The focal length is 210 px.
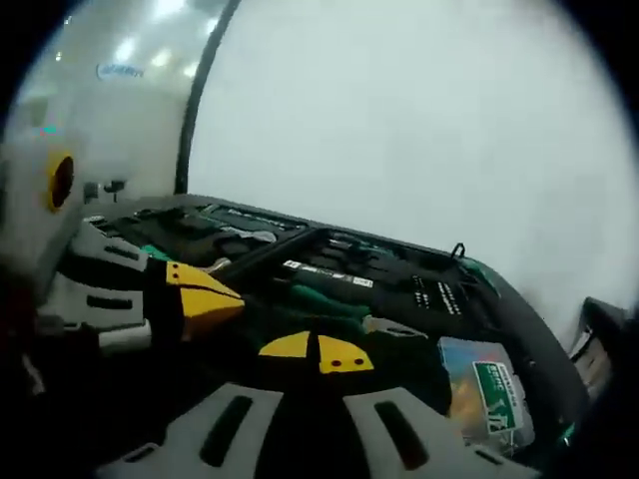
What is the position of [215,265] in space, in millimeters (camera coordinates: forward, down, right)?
(199, 28, -105)

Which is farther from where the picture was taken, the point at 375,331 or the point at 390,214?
the point at 390,214

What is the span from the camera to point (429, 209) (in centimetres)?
52.5

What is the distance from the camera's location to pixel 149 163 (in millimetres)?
663

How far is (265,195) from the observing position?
707 mm

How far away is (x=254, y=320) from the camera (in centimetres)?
13.6

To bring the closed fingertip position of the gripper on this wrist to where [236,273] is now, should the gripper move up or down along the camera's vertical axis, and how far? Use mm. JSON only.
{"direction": "up", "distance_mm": 22}

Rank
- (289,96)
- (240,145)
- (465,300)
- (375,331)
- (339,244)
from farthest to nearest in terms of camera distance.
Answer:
(240,145)
(289,96)
(339,244)
(465,300)
(375,331)

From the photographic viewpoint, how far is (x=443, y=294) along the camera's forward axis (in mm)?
208

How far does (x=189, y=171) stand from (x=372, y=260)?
946 mm

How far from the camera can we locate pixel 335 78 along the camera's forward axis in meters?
0.529

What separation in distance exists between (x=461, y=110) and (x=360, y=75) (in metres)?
0.324

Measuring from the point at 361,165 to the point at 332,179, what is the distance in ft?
0.316

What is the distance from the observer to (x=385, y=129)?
1.710ft

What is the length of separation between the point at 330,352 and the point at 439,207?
22.13 inches

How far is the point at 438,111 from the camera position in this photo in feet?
1.477

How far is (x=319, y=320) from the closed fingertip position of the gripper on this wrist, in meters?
0.024

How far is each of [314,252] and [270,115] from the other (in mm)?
588

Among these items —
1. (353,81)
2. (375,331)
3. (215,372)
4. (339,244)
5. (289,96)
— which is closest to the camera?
(215,372)

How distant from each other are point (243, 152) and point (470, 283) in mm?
780

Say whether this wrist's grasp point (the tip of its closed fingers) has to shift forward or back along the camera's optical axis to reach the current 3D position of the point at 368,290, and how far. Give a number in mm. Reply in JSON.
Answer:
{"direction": "forward", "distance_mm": 76}

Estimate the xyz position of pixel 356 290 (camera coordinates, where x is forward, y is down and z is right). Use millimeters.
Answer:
(200, 51, 39)

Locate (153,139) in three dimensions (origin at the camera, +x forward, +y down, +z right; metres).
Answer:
(0.633, -0.432, -0.711)

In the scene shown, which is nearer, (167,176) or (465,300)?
(465,300)

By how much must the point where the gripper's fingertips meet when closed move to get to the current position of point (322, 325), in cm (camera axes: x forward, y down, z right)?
(1.5, 0.8, -0.7)

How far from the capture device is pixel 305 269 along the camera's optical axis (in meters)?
0.231

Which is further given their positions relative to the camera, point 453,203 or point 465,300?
point 453,203
